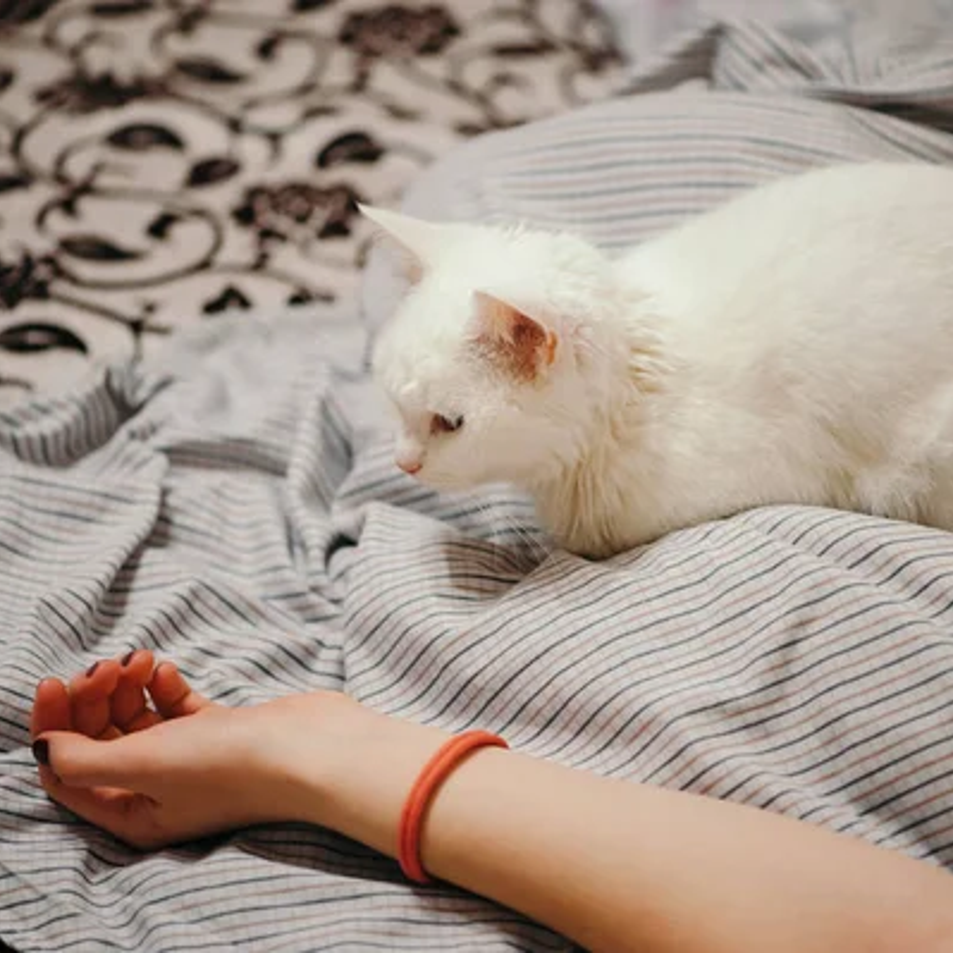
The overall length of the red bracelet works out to 6.2 cm.
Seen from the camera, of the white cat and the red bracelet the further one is the white cat.
